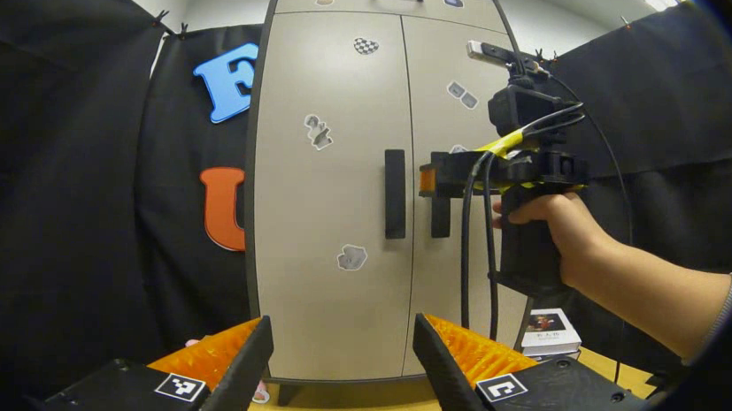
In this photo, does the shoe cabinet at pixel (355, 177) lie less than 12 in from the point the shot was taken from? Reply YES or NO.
NO

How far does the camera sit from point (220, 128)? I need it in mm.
Depth: 829 mm.

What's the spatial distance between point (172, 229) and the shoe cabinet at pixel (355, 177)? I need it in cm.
Close to 71.7 cm.

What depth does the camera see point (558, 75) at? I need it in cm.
96.7 cm from the camera.

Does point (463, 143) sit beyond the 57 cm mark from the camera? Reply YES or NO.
NO

